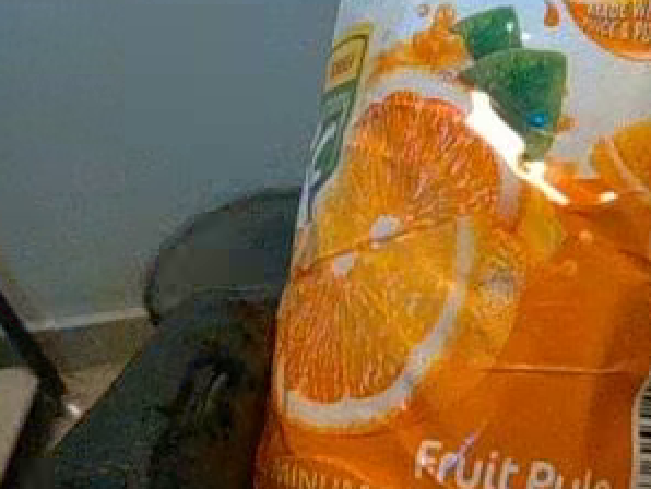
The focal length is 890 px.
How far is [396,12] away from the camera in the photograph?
0.09m

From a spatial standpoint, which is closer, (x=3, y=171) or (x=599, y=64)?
(x=599, y=64)

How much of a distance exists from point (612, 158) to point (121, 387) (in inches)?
1.88

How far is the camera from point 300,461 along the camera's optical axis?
78 millimetres

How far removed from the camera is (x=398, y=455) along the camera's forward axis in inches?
2.92

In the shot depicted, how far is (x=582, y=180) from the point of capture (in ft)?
0.25

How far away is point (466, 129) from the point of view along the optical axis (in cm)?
7.9

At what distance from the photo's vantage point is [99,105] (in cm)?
94.3

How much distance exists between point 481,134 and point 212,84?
0.87 metres

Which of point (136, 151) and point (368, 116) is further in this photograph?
point (136, 151)

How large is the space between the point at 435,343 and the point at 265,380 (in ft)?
0.07

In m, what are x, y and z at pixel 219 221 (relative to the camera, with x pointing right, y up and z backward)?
(-0.117, 0.026, -1.008)

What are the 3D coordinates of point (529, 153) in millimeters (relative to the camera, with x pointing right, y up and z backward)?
(18, 8, -78)

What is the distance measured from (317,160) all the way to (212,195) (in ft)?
2.98

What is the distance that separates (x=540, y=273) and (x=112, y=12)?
884mm

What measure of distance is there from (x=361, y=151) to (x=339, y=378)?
0.072 feet

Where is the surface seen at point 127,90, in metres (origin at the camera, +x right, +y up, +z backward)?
(-0.202, 0.159, -0.933)

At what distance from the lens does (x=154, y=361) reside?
83 mm

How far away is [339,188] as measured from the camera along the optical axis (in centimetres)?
8.6

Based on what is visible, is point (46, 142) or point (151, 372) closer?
point (151, 372)

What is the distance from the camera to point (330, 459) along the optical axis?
7.7cm
